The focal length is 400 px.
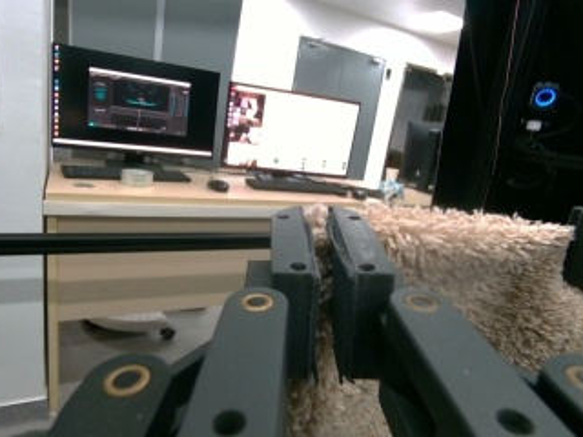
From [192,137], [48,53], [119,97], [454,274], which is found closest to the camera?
[454,274]

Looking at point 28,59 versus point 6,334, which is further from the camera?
point 6,334

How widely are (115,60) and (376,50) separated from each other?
184.60 inches

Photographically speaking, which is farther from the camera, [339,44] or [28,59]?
[339,44]

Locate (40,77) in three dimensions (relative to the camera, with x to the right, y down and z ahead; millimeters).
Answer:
(-651, -367, 994)

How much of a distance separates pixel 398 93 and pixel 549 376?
6324mm

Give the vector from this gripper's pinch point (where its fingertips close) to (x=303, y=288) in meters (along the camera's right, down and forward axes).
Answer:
(-0.003, 0.006, -0.035)

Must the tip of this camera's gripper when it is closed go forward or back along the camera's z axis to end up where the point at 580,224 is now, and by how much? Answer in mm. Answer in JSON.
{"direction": "forward", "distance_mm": 19}

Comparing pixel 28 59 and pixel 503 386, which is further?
pixel 28 59

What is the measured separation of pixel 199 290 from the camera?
1.422 meters

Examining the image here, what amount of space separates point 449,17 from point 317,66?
5.799ft

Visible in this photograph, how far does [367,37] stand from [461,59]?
174.02 inches

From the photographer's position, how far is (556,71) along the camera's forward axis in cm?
135.9

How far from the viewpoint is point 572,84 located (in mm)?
1319

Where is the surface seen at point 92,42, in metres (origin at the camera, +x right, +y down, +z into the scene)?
(-0.802, -0.706, 1.546)

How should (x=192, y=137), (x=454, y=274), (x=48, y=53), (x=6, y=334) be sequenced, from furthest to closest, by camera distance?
(x=192, y=137)
(x=48, y=53)
(x=6, y=334)
(x=454, y=274)

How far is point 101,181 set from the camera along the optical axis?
4.223ft

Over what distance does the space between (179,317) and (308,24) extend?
4.129m

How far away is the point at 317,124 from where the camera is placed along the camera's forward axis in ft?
5.891

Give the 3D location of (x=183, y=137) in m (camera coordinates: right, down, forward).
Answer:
(-0.447, -0.333, 1.606)

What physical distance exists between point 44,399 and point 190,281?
57.5 cm

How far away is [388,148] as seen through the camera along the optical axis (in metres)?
6.098

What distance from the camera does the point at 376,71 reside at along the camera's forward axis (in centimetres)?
553.1

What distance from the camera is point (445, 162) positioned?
139.8cm

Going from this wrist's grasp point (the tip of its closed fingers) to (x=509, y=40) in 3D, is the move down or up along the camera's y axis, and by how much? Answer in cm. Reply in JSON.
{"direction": "up", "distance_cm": 58.7}

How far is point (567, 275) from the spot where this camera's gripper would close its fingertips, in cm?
9.2

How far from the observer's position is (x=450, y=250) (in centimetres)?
12.6
